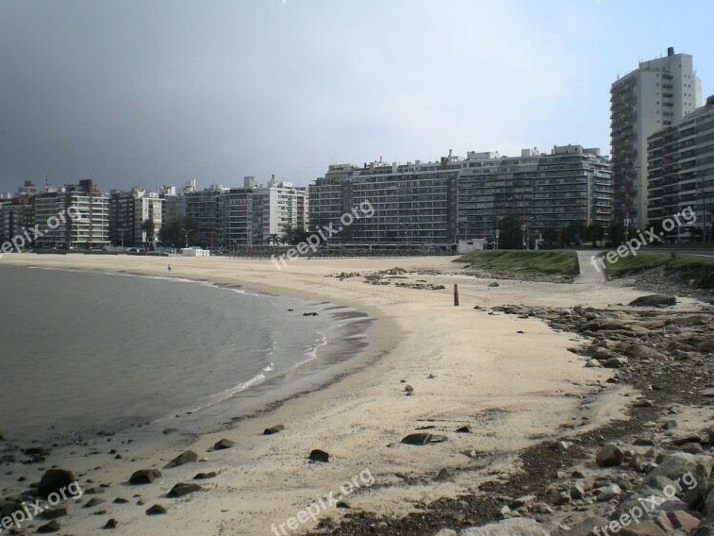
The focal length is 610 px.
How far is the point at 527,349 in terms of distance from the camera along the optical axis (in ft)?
51.0

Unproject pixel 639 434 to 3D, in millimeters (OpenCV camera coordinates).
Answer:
(3572, 2103, 7734)

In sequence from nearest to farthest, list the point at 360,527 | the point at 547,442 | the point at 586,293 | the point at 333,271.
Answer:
the point at 360,527, the point at 547,442, the point at 586,293, the point at 333,271

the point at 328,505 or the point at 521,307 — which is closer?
the point at 328,505

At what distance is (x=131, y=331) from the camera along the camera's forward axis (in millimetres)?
24124

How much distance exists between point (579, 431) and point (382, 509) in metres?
3.58

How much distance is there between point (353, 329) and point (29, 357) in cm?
1093

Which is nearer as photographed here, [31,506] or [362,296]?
[31,506]

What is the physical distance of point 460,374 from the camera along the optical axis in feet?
42.5

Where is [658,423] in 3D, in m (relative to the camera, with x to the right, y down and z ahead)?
(4.06, 2.09, 8.25)

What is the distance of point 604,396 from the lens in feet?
33.6

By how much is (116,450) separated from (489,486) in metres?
5.74

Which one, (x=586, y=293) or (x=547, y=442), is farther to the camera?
(x=586, y=293)

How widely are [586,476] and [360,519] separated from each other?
2405 mm

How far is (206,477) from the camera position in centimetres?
727

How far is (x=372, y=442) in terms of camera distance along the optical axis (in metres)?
8.32

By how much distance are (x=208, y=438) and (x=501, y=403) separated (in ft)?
15.7

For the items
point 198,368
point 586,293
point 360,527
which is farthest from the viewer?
point 586,293

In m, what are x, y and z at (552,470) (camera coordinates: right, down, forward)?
(2.12, 2.19, 6.63)

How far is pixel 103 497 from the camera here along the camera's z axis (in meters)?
7.02

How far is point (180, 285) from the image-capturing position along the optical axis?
53350mm

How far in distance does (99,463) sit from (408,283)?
123 ft

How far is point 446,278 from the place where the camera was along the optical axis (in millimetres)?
51151
